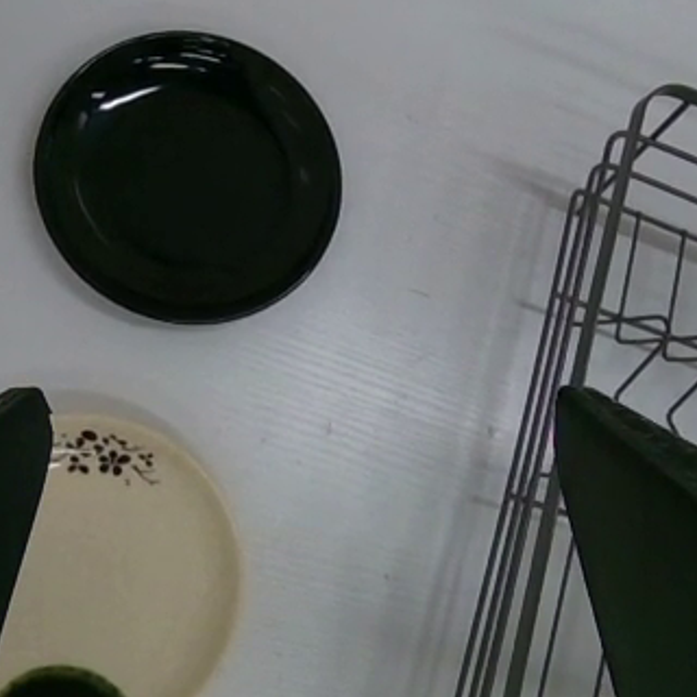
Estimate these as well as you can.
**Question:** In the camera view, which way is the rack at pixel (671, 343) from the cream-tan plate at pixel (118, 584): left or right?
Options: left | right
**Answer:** right

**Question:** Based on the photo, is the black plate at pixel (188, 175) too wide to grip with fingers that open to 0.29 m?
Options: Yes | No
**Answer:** No

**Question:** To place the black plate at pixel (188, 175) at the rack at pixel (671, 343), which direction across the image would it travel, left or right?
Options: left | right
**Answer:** right

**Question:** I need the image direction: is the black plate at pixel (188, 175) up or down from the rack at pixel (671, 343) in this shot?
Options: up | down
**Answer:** up

